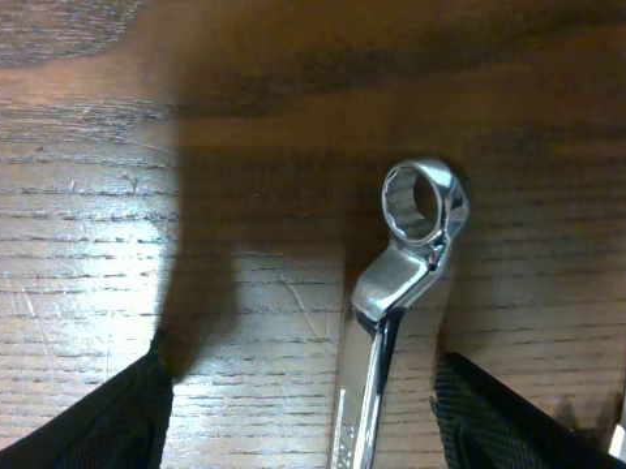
1. which way to nudge the arm for the wrench, left or right
right
2. Up or down, in the image from the gripper's camera, to point the fingers at the wrench?
up
